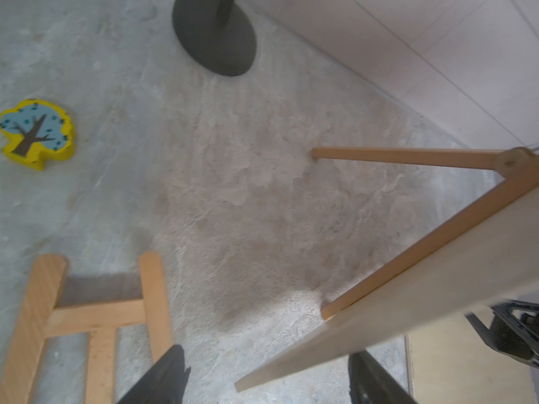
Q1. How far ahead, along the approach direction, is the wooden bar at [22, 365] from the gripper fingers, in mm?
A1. 34 mm

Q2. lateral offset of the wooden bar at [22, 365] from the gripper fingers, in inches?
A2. 6.5 in left

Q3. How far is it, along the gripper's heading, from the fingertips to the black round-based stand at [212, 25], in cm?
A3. 31.6 cm

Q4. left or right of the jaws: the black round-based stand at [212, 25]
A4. left

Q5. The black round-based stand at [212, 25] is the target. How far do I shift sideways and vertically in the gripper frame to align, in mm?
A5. 73 mm left, 162 mm up

